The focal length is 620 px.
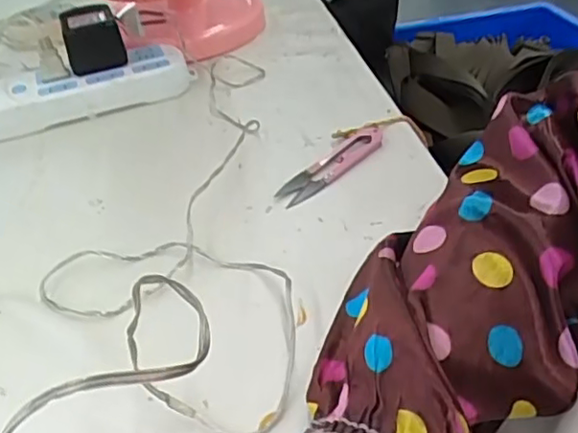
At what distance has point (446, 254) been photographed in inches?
10.83

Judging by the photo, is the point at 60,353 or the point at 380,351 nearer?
the point at 380,351

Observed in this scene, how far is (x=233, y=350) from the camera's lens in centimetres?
33.1

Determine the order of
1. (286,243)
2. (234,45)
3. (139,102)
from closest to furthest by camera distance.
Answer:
1. (286,243)
2. (139,102)
3. (234,45)

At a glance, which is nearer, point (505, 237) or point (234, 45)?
point (505, 237)

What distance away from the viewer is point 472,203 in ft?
0.915

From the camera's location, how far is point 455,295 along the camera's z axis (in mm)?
260

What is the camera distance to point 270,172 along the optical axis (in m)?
0.461

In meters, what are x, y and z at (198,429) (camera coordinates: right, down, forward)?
(-0.042, 0.100, 0.291)

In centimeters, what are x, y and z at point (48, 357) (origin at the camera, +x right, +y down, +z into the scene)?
(-13.1, 7.7, 33.8)

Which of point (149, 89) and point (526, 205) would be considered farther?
point (149, 89)

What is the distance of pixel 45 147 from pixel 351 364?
1.297 feet

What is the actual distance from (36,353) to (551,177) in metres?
0.279

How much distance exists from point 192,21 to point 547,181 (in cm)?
60.9

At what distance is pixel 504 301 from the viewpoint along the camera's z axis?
26.2 centimetres

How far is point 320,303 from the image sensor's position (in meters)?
0.351

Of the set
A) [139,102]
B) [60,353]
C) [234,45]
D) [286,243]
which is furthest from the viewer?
[234,45]

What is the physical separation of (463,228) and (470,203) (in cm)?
1.2

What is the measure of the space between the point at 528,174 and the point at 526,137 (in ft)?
0.060

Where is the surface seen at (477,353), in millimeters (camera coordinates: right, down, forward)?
(77, 56, 250)

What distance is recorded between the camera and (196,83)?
22.99 inches

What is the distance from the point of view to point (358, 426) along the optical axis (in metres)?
0.221

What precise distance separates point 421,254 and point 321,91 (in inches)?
11.85
